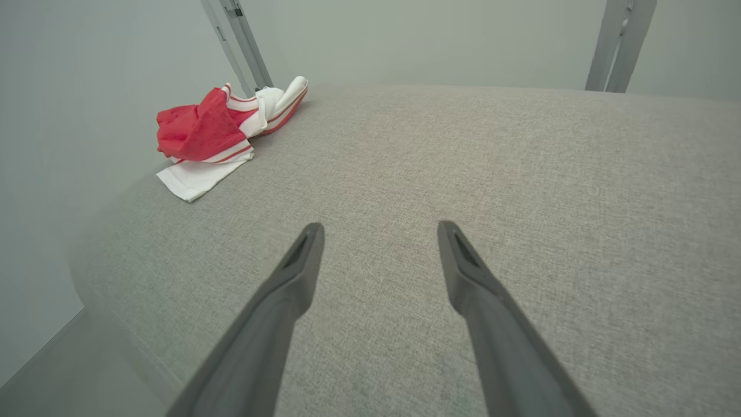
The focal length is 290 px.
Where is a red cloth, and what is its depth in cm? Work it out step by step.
Location: (199, 132)
Edge pixels: (158, 146), (238, 111)
Size in pixels = sqrt((238 - 158)^2 + (146 - 111)^2) = 87 px
Physical size: about 10.8 cm
Depth = focal length * physical size / size in pixels = 290 * 10.8 / 87 = 36.0 cm
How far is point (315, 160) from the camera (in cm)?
32.3
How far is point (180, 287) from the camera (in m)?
0.250
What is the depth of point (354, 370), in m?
0.167
